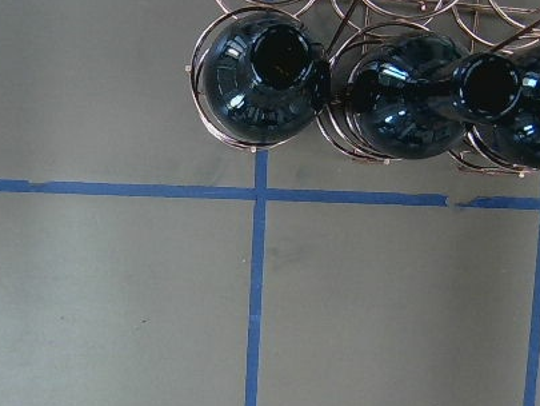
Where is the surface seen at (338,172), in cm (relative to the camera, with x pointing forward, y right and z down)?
(51.1, 5.6, -2.5)

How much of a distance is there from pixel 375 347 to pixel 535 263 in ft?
0.496

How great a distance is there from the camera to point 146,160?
1.647 ft

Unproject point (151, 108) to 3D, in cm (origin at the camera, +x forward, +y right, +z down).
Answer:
(50.0, -9.6, -7.6)

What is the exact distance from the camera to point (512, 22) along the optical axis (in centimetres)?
50.2

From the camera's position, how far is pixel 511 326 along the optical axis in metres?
0.527

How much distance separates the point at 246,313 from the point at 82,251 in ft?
0.478

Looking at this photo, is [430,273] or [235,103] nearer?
[235,103]

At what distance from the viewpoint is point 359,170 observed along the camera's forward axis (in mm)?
512

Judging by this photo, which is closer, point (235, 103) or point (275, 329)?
point (235, 103)

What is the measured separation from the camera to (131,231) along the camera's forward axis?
0.505 m

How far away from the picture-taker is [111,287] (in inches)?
19.95

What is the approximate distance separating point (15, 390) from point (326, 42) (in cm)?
38.8

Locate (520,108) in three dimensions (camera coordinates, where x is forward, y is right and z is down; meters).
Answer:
(0.350, 0.139, -0.052)

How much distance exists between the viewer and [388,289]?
520 mm

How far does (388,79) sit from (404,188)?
192 mm

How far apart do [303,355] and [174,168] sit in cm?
19.1

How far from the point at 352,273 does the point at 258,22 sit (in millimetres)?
249

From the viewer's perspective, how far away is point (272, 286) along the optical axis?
0.514m

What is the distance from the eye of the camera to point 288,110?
0.330 meters
